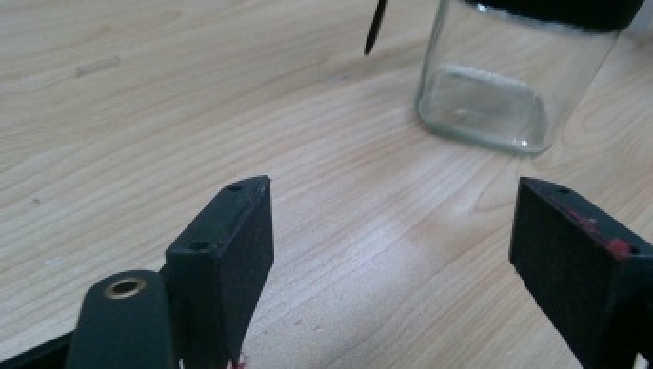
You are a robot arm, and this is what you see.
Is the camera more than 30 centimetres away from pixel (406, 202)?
No.
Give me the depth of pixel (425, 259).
About 15.2 centimetres.
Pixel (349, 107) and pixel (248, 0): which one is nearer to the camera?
Pixel (349, 107).
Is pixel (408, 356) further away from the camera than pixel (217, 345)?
Yes.
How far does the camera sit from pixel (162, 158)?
About 18.0 centimetres.
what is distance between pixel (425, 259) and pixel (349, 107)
About 9.5 centimetres.
